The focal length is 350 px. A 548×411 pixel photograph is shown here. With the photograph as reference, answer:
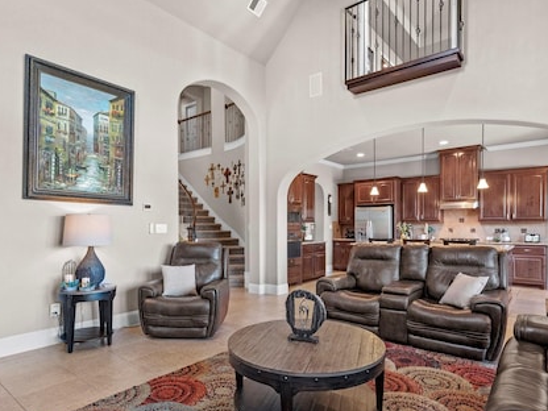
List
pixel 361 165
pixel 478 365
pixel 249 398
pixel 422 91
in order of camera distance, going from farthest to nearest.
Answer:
pixel 361 165 > pixel 422 91 > pixel 478 365 > pixel 249 398

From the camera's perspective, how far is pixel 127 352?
331cm

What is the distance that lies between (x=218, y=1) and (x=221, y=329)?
432cm

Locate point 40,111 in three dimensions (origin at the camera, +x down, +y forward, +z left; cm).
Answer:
(-92, 358, 231)

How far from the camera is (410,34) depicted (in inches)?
262

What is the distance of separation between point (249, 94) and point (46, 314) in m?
4.26

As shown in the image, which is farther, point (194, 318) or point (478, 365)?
point (194, 318)

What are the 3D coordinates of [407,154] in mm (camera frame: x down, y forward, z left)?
(-1174, 8407, -3167)

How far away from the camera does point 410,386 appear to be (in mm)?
2530

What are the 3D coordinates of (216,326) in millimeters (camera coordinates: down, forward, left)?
(1284, 3687, 602)

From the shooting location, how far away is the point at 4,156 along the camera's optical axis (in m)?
3.34

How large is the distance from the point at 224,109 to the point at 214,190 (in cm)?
187

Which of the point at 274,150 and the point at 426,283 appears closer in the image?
the point at 426,283

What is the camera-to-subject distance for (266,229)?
616 cm

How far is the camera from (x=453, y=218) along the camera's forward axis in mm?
8085

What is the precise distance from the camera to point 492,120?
4.27 m

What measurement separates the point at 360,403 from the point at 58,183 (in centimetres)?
347

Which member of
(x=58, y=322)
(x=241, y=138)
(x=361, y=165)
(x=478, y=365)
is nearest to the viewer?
(x=478, y=365)

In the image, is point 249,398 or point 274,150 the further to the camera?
point 274,150

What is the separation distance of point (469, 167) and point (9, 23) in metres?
7.85

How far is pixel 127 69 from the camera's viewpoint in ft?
14.3

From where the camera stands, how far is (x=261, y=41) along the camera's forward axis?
19.3 ft

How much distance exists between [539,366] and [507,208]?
631cm
